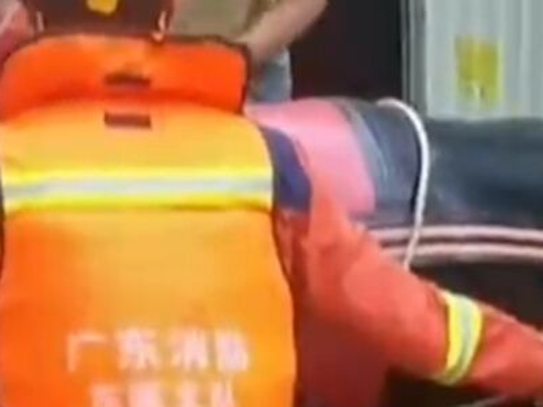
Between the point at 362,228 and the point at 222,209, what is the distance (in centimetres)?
57

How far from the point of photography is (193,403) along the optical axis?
372 cm

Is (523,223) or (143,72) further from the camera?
(523,223)

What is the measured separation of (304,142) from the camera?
4616 mm

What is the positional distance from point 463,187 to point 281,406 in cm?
103

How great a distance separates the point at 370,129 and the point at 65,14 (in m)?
0.97

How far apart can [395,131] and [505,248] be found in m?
0.29

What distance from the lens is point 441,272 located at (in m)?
4.70

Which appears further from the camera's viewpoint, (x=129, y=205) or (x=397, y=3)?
(x=397, y=3)

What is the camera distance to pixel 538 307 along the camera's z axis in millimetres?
4820

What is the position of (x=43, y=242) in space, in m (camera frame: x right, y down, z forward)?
(-0.33, 0.06, 3.75)

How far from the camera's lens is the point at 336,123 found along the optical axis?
470 centimetres

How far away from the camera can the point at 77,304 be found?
3.72 m

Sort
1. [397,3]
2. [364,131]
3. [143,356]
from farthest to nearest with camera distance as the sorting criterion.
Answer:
1. [397,3]
2. [364,131]
3. [143,356]

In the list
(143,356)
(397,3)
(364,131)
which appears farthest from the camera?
(397,3)

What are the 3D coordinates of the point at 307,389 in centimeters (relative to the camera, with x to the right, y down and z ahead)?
(6, 33, 453)

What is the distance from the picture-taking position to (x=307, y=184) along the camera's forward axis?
3.92 m

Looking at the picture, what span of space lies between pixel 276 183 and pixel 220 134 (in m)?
0.11

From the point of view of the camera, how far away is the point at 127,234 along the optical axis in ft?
12.2

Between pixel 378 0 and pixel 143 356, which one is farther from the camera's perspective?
pixel 378 0

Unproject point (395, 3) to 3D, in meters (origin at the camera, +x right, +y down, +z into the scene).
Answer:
(0.62, -1.01, 12.97)

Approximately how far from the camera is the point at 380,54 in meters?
13.2

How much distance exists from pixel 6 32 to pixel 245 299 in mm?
935
